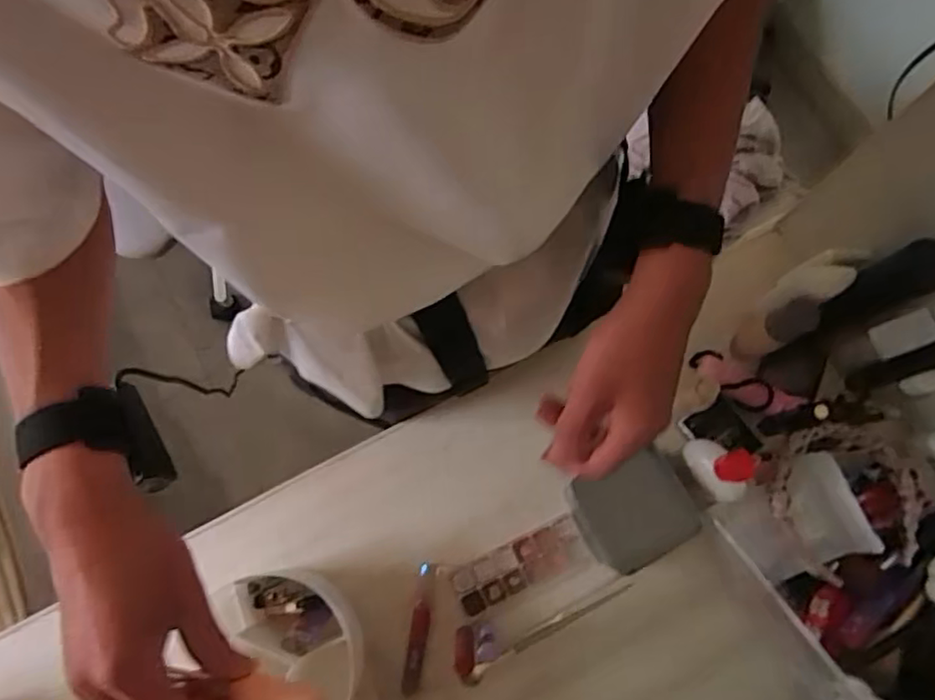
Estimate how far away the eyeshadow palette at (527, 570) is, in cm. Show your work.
Edge pixels: (457, 597), (580, 536)
True size ≈ 12.7 cm
Size in the image = √((580 - 457)² + (597 - 536)²) = 137 px
Focal length ≈ 640 px
Distance = focal length × true size / size in the image = 640 × 12.7 / 137 = 59.3 cm
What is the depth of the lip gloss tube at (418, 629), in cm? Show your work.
Edge pixels: (430, 563), (407, 696)
True size ≈ 12.2 cm
Size in the image = √((430 - 407)² + (696 - 563)²) = 135 px
Distance = focal length × true size / size in the image = 640 × 12.2 / 135 = 57.8 cm
